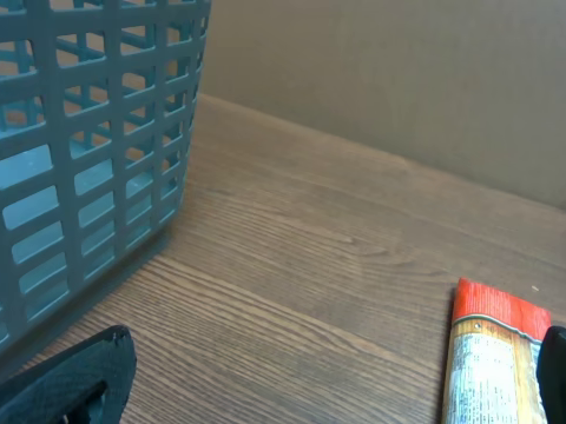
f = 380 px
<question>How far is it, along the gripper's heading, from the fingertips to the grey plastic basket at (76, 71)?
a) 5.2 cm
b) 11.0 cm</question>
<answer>b</answer>
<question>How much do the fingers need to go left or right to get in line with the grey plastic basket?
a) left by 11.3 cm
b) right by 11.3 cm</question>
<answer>a</answer>
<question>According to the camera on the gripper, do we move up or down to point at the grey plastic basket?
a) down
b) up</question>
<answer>b</answer>
